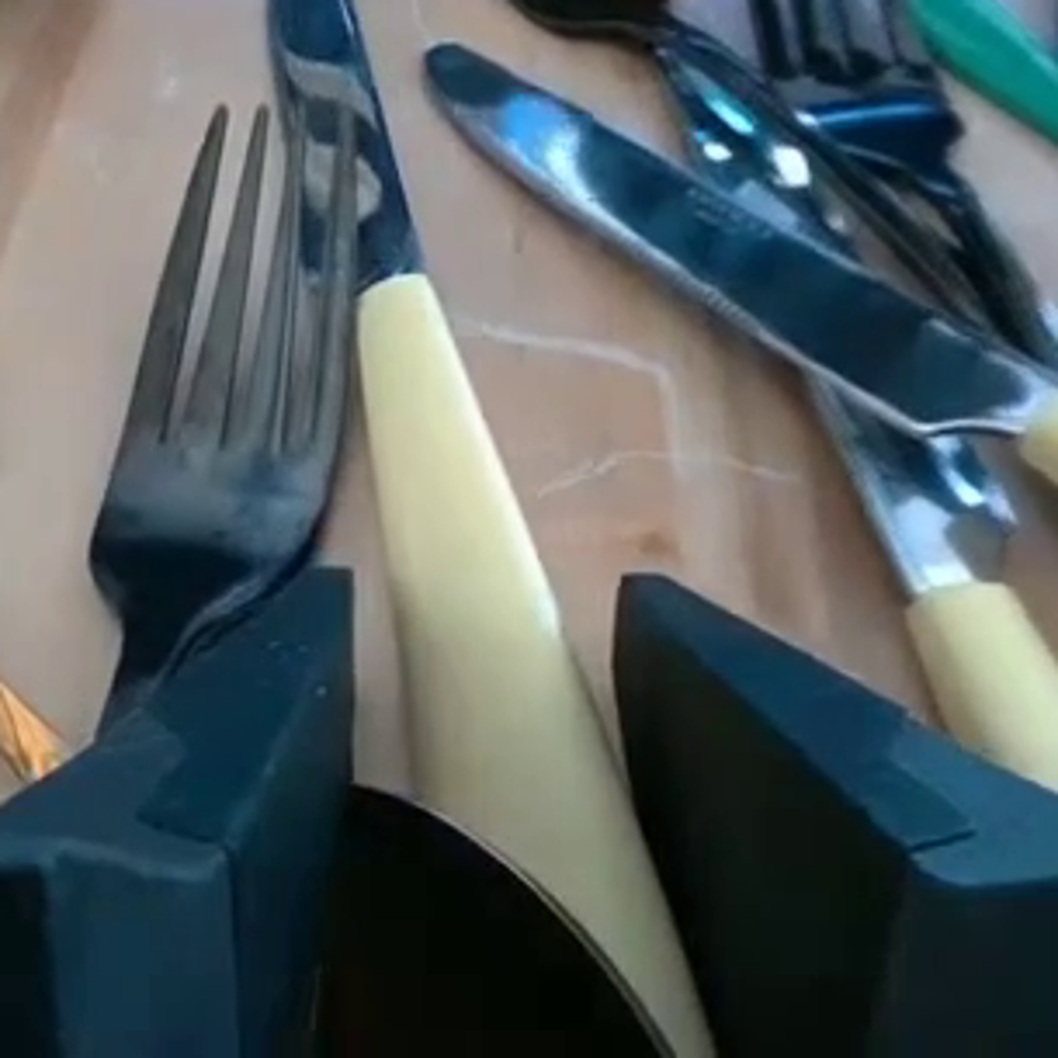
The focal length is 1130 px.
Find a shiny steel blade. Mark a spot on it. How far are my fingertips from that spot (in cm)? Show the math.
Where the fingertips would meet: pixel (485, 640), depth ≈ 11.0 cm
Shiny steel blade: pixel (331, 50), depth ≈ 15.2 cm
Forward = object depth - fingertip depth = 15.2 - 11.0 = 4.2 cm
Right of the fingertips ≈ -1.7 cm
Down from the fingertips ≈ -7.2 cm
Total distance = √(forward² + right² + down²) = √(4.2² + (-1.7)² + (-7.2)²) = 8.5 cm
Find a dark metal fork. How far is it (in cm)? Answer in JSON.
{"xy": [199, 417], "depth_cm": 11.5}
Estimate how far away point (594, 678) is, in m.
0.10
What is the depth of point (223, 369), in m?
0.12
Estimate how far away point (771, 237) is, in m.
0.12
